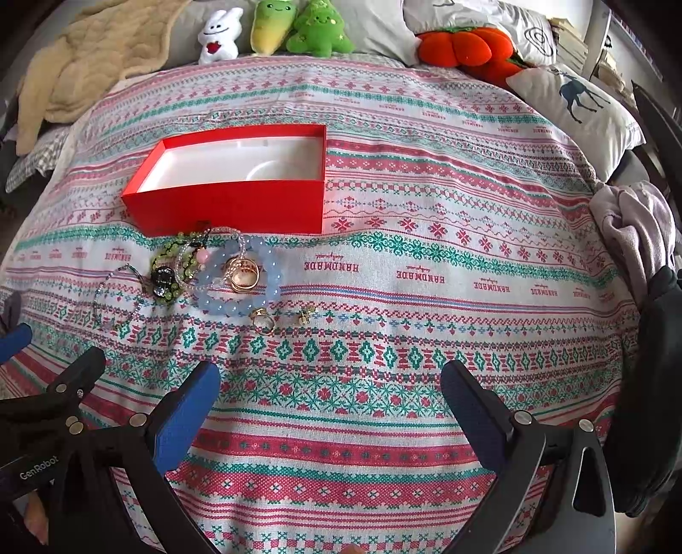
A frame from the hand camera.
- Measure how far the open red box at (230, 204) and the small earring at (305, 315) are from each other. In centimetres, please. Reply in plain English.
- Measured in 3D, the distance from the open red box at (230, 204) to the small earring at (305, 315) is 10.5cm.
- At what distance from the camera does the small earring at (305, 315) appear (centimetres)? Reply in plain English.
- The small earring at (305, 315) has a depth from the camera of 18.4cm.
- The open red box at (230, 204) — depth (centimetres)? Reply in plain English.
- Relative to the camera, the open red box at (230, 204) sits at a depth of 18.8cm.
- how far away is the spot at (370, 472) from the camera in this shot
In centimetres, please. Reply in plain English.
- From where the picture was taken, the spot at (370, 472) is about 12.9cm away.
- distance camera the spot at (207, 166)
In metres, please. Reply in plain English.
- In camera coordinates, the spot at (207, 166) has a depth of 0.212m.
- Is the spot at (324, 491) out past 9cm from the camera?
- yes
